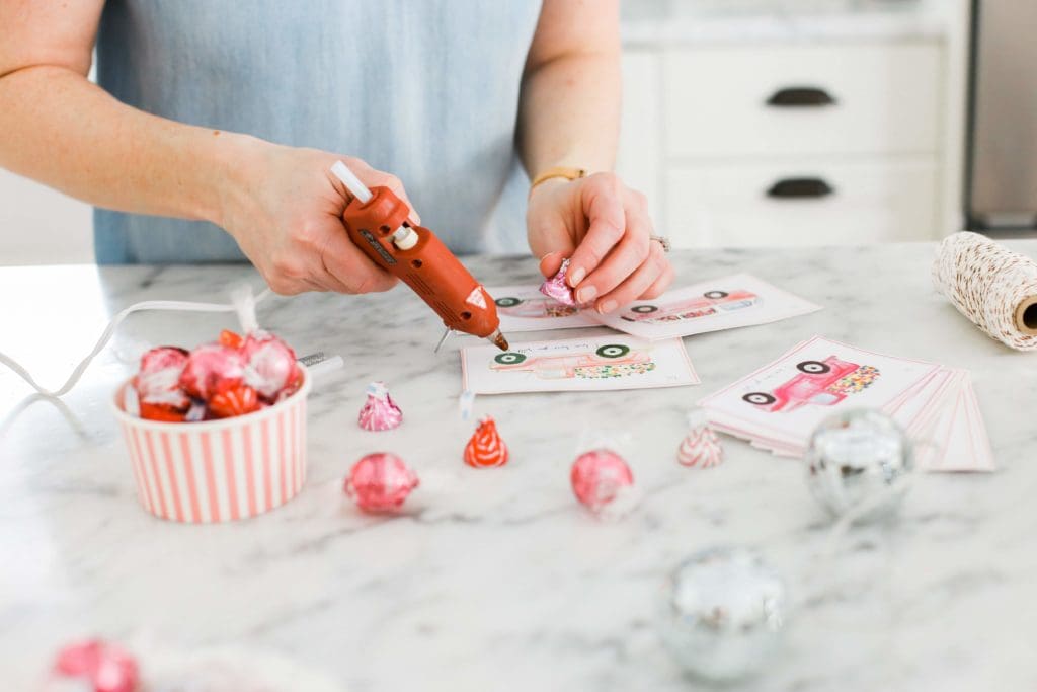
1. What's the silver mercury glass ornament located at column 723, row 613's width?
Approximately 4.9 cm.
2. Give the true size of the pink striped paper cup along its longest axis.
Approximately 8.0 cm.
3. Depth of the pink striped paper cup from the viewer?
Approximately 76.4 cm.
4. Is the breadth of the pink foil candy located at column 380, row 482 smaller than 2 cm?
No.
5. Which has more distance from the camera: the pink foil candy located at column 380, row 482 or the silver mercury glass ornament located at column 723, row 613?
The pink foil candy.
